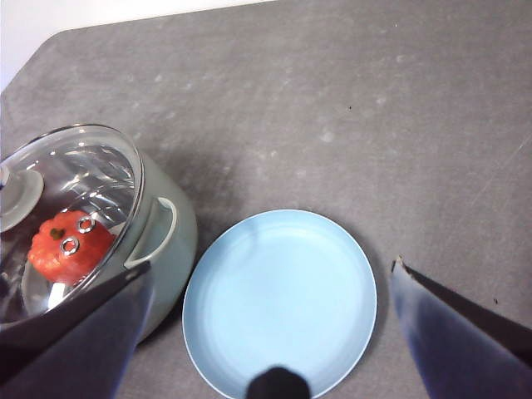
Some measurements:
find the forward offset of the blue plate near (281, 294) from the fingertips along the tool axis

0.220 metres

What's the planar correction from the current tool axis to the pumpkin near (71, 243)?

left: 0.205 metres and down: 0.109 metres

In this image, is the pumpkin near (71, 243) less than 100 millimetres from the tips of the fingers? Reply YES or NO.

NO

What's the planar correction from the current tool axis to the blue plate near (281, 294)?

right: 0.010 metres and down: 0.168 metres

